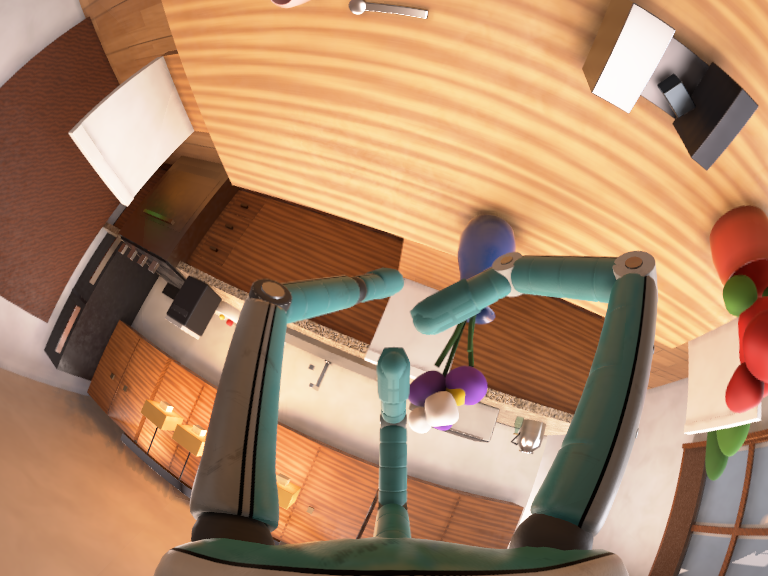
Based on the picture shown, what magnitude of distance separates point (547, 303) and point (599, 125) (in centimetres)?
186.5

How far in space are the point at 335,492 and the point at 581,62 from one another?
2509mm

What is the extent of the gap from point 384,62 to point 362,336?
159.0 cm

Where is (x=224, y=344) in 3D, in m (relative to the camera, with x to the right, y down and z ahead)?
(-1.463, 0.518, 2.542)

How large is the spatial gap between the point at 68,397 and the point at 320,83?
3785 millimetres

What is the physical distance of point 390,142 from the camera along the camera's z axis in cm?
63.3

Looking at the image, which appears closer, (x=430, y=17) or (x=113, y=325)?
(x=430, y=17)

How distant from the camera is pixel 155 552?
3.168 feet

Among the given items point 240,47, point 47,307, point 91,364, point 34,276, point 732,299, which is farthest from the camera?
point 91,364

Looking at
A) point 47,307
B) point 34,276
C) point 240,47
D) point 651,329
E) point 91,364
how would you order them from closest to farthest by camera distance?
point 651,329 → point 240,47 → point 34,276 → point 47,307 → point 91,364

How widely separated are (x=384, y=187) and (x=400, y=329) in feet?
3.291

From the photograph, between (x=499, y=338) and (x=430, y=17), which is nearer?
(x=430, y=17)

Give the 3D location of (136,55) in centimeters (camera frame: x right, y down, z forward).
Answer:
(-184.0, -172.9, 128.5)

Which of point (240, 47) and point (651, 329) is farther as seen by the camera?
point (240, 47)

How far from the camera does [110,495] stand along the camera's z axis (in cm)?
116.4

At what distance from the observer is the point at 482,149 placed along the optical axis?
55.9 cm

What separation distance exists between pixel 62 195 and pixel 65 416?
1.961 metres

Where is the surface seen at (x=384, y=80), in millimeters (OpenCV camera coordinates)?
(1, -396, 497)

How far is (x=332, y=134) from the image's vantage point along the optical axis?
26.26 inches

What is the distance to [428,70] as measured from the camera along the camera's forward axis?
0.449m

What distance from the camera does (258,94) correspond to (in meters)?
0.610

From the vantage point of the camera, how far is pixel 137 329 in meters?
2.526

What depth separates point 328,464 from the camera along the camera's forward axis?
1982mm
